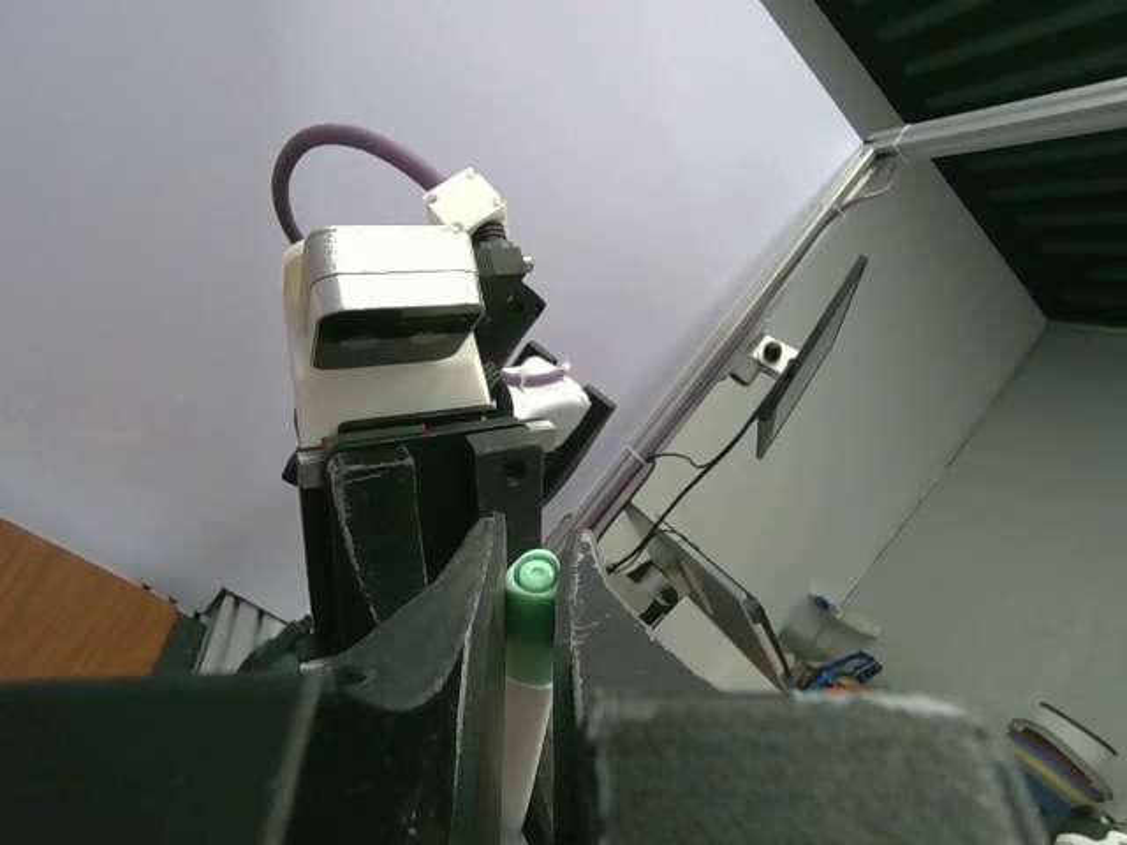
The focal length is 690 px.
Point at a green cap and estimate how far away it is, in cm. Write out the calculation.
Location: (534, 576)
Edges: (525, 682), (534, 550)
Span in pixels = sqrt((534 - 525)^2 + (682 - 550)^2) = 132 px
Actual span: about 2.7 cm
Distance from the camera = focal length * actual span / span in pixels = 690 * 2.7 / 132 = 14.1 cm
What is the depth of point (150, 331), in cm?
68.6
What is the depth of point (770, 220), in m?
0.81
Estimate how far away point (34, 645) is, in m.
0.53
